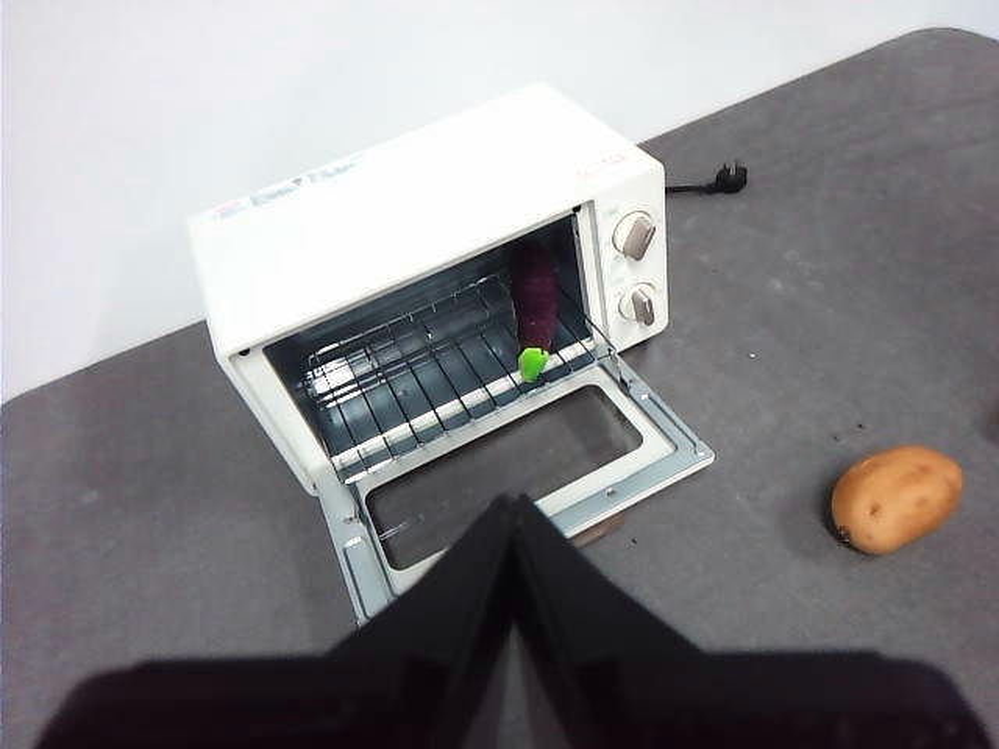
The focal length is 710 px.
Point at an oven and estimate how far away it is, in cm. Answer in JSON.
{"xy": [359, 280], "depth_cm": 51.1}
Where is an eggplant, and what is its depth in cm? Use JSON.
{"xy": [533, 266], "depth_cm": 61.6}
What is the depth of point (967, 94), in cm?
89.6
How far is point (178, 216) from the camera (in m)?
0.79
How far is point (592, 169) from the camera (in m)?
0.55
